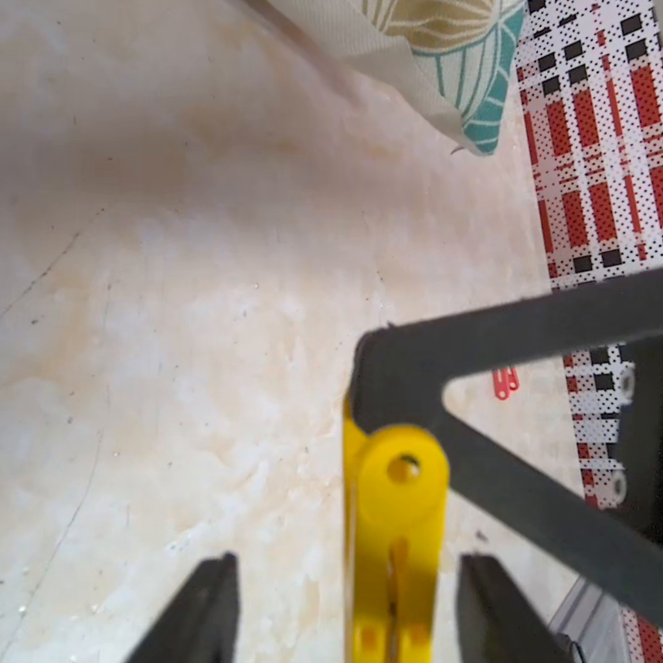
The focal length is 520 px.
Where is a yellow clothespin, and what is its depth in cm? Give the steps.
Pixel: (396, 470)
Endpoints: (345, 576), (436, 575)
Span in pixels = √((436 - 345)² + (576 - 575)²) = 91 px
Physical span ≈ 1.3 cm
Distance from the camera = focal length · physical span / span in pixels = 520 · 1.3 / 91 = 7.4 cm
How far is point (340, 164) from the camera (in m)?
0.327
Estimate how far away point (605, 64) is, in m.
0.654
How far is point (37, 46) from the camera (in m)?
0.189
